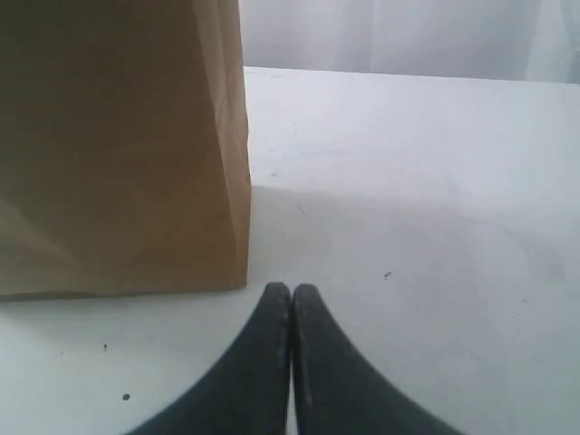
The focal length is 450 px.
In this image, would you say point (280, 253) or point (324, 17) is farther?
point (324, 17)

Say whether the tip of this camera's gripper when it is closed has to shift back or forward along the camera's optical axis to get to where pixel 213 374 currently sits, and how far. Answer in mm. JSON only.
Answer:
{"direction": "back", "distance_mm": 44}

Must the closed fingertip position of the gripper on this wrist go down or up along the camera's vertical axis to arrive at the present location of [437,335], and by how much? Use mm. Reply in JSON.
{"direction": "down", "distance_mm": 63}

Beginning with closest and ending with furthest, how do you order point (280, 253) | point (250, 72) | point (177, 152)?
point (177, 152) → point (280, 253) → point (250, 72)

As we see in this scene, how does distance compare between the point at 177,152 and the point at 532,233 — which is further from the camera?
the point at 532,233

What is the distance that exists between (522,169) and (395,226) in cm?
17.6

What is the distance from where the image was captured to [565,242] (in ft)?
1.267

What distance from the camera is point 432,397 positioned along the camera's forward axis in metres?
0.275

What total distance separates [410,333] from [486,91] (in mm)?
463

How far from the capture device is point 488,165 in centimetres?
48.6

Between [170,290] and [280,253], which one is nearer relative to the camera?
[170,290]

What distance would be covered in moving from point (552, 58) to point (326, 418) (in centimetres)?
79.1

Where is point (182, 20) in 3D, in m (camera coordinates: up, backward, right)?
(0.079, -0.199, -0.047)

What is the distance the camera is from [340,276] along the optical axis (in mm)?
357

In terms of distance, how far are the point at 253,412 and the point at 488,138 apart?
0.538m

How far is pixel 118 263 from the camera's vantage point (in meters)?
0.298

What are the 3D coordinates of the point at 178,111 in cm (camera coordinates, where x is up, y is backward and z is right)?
(4.4, -22.9, -5.7)

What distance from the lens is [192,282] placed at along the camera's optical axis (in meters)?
0.324

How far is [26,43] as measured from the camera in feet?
0.625

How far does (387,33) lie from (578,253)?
0.485 metres

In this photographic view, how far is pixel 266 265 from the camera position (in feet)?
1.210

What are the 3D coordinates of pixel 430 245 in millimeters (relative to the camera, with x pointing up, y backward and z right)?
(-41, -386, 121)

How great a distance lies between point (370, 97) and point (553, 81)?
0.317 metres

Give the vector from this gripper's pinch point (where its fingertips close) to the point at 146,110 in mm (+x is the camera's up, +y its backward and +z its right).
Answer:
(76, -104, -71)

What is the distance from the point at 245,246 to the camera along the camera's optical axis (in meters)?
0.363

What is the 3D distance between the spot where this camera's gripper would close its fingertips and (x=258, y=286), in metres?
0.234

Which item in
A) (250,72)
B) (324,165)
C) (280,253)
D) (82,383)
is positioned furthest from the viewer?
(250,72)
